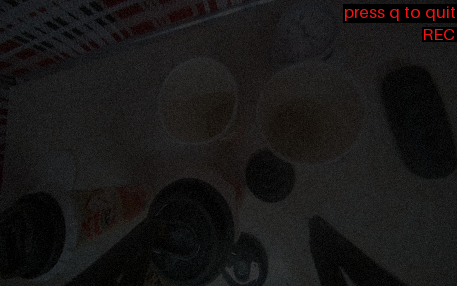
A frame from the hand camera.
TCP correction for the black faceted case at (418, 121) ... 27 cm right / 1 cm up
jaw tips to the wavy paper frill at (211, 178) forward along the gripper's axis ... 6 cm
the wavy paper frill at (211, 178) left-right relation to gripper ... Left
